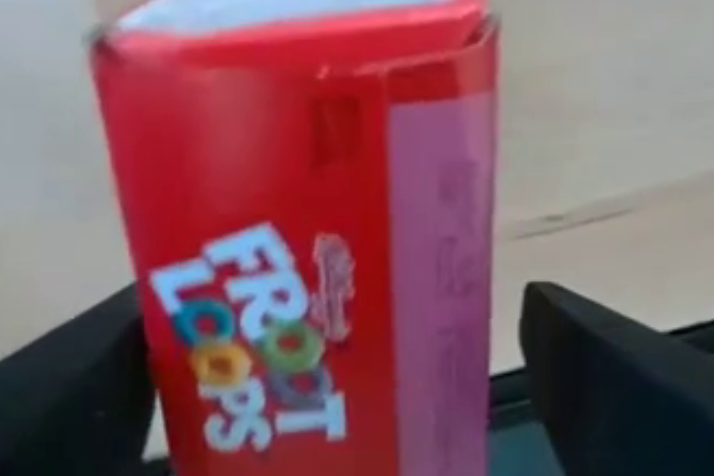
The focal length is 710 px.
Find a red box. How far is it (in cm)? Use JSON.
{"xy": [295, 77], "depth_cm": 7.2}
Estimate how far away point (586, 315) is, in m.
0.09
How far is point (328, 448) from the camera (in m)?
0.09
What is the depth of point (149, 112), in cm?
7.5
